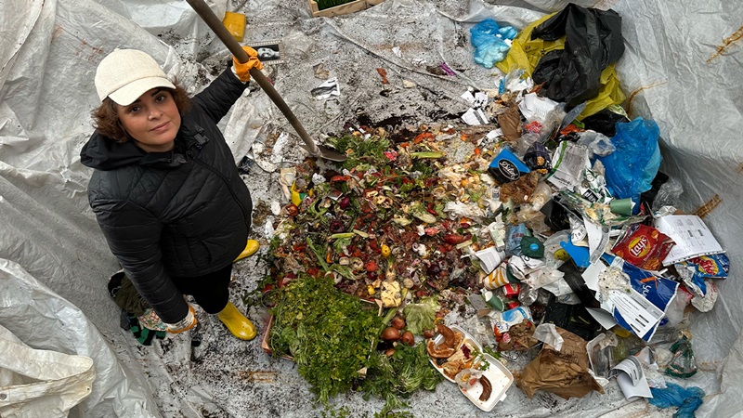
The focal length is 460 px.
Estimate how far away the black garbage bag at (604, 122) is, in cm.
371.1
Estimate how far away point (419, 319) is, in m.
3.225
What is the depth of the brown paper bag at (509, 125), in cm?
389.5
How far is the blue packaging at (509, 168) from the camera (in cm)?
357.2
